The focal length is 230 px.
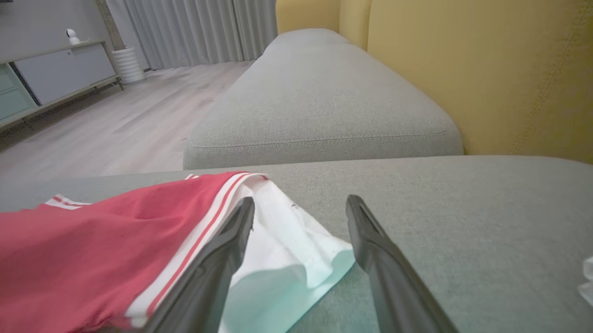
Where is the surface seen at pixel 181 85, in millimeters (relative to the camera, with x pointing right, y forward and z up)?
(-1182, 2316, 1026)

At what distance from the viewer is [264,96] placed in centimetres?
53.0

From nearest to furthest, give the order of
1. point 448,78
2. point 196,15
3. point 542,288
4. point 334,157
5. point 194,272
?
1. point 194,272
2. point 542,288
3. point 334,157
4. point 448,78
5. point 196,15

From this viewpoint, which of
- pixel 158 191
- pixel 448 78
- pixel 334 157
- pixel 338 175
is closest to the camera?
pixel 158 191

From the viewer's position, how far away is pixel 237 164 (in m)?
0.423

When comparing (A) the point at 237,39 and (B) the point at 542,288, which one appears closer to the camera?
(B) the point at 542,288

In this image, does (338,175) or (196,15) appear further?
(196,15)

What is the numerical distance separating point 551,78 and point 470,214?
0.292 metres

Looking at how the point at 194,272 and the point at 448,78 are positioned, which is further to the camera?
the point at 448,78

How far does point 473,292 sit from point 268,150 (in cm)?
34.8

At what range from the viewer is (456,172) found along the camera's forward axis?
240mm

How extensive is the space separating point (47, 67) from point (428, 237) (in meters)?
2.642

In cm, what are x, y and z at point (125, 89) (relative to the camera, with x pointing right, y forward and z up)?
(-187.0, 244.2, 105.0)

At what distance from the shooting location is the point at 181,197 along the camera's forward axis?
0.624 ft

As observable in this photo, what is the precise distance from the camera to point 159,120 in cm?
152.4

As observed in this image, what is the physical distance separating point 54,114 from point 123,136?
1.285 m

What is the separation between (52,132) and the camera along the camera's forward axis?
157.4cm

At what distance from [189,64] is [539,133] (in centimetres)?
380.3

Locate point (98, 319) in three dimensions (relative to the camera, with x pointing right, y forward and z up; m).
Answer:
(-0.103, 0.114, -0.070)

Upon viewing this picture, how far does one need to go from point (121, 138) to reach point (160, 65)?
8.281 feet

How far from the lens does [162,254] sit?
0.144m

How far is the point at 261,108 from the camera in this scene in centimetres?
48.1

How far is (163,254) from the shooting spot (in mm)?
144
